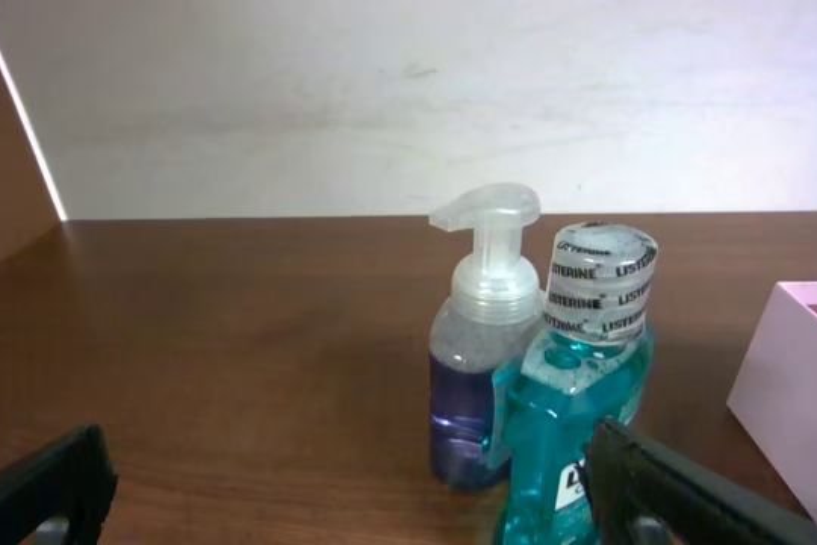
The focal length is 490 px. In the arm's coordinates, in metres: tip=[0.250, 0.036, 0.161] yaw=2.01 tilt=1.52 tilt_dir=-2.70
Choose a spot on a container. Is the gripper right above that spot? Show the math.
Container: at (790, 385)
Going straight down, the gripper lands: below the image
Gap right in the image ≈ 0.229 m
Gap up in the image ≈ 0.133 m
Image right, in the arm's axes = (cos(yaw), sin(yaw)) = (cos(2.01), sin(2.01)) = (-0.425, 0.905)
Image up, in the arm's axes = (-sin(yaw), cos(yaw)) = (-0.905, -0.425)
Move = gap right * image right + gap up * image up = 0.229 * (-0.425, 0.905) + 0.133 * (-0.905, -0.425) = (-0.218, 0.151) m
New position = tip + move = (0.250, 0.036) + (-0.218, 0.151) = (0.032, 0.187) m
Length of the move = sqrt((-0.218)^2 + 0.151^2) = 0.265 m
Lined up (within 0.02 m)? 0.265 >= 0.02, so no
